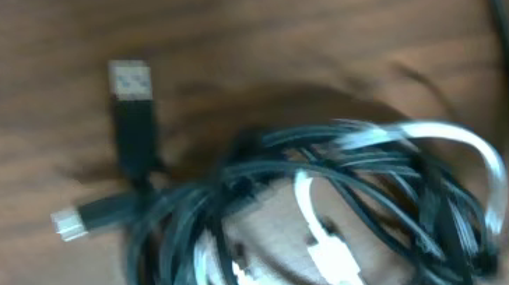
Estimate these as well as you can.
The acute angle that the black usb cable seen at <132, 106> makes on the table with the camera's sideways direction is 70 degrees.
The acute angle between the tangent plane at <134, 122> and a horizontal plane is 6 degrees.
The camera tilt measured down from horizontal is 82 degrees.
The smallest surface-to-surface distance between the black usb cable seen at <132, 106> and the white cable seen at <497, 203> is 6 cm.
